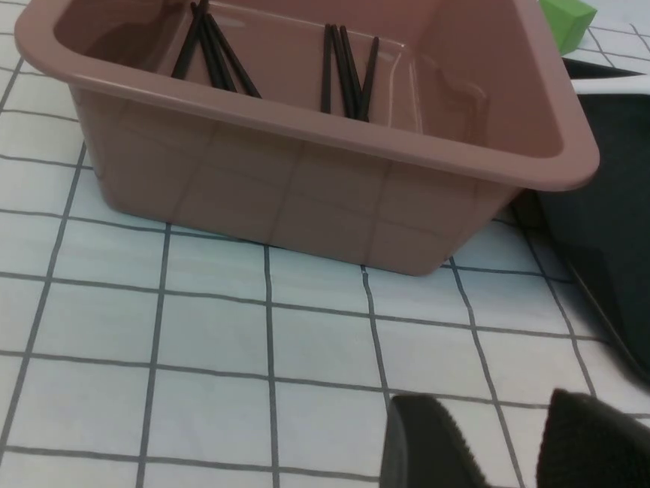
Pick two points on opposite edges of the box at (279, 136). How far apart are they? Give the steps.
True span ≈ 19.4 cm
Opposite edges: (83, 136), (592, 136)
Span in the image = 592 - 83 = 509 px
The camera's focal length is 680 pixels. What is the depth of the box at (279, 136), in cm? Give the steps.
Distance from the camera = focal length × true span / span in the image = 680 × 19.4 / 509 = 25.9 cm
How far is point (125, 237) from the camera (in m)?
0.30
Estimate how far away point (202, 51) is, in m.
0.42
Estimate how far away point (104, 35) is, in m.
0.31
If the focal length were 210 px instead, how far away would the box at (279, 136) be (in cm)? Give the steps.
Distance from the camera = focal length × true span / span in the image = 210 × 19.4 / 509 = 8.0 cm
